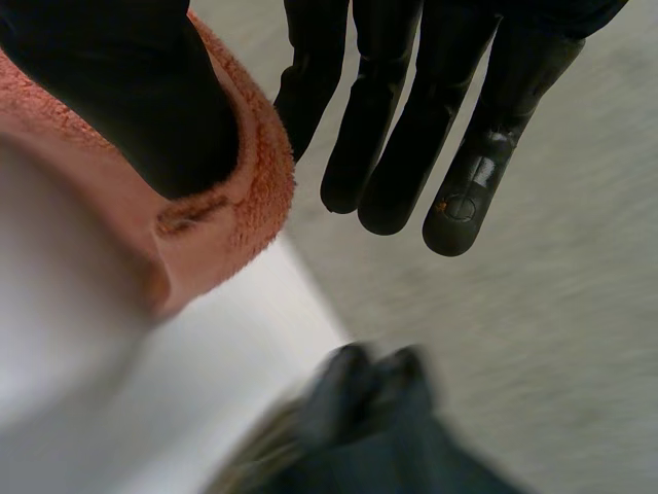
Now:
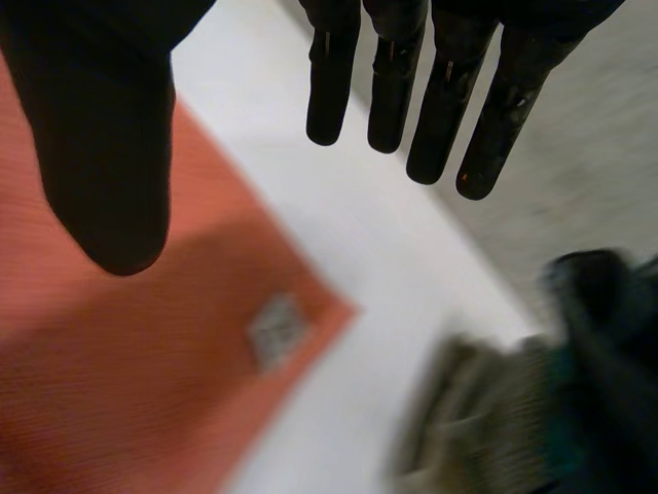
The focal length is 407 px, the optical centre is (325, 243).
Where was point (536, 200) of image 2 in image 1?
[386, 291]
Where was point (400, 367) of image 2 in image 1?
[230, 423]
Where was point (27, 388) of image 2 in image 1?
out of view
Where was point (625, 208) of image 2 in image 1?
[447, 305]
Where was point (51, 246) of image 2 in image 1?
out of view
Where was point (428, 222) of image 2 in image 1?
[296, 302]
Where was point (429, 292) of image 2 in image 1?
[278, 363]
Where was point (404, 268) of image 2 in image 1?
[259, 341]
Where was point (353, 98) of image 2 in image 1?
hidden
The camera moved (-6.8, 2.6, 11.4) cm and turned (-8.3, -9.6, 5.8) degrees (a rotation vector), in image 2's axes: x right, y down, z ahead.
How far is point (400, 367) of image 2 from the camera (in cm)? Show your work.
Match in image 1: (230, 423)
Lens distortion: small
Without the rotation = (230, 423) rotated by (8.3, 9.6, -5.8) degrees = (317, 358)
Disparity in x = 317 - 400 = -83 px
Pixels from centre = 317 - 325 = -8 px
Depth = (focal length * move right - pixels from centre * move ahead) / disparity = (407 * (-6.8) - (-8) * 11.4) / (-83) = (-2767.6 - (-91.2)) / (-83) = -2676.4 / (-83) = 32.2 cm
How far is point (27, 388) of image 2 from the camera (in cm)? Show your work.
Match in image 1: out of view, so can't triangulate
Depth by eye: about 15.9 cm
